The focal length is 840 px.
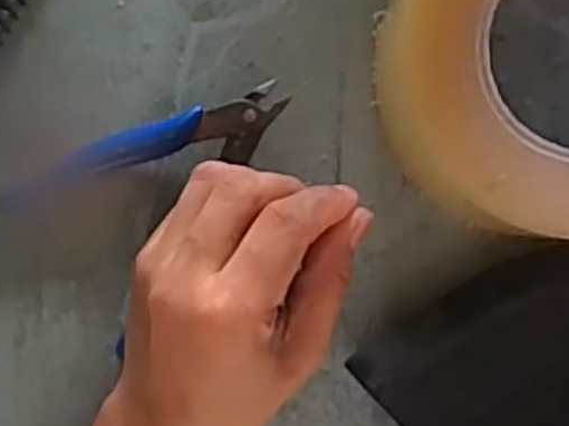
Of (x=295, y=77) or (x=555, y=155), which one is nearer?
(x=555, y=155)

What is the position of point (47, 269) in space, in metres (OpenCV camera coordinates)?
(-0.100, 0.023, 0.346)

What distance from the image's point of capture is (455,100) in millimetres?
309

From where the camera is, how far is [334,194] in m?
0.30

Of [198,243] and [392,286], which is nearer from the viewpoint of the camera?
[198,243]

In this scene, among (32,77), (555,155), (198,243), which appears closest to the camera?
(198,243)

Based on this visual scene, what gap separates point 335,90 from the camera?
35.4 cm

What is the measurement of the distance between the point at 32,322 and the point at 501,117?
200mm

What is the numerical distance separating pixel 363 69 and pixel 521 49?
61mm

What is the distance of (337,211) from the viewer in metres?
0.30

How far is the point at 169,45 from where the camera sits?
351 millimetres

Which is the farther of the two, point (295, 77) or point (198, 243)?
point (295, 77)

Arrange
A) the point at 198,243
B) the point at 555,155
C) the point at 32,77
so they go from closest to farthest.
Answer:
the point at 198,243 → the point at 555,155 → the point at 32,77

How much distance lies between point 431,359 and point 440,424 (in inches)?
1.09

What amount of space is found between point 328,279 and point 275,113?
2.99 inches

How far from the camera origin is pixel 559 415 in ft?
1.11

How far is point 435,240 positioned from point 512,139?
0.208 feet

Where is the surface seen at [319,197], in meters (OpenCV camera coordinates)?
(0.011, -0.005, 0.294)

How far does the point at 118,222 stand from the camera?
13.57 inches

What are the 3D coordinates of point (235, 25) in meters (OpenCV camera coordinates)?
(-0.021, -0.075, 0.352)

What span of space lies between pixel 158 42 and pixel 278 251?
121 mm

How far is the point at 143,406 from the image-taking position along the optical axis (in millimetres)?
307

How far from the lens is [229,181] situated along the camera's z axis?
290 millimetres
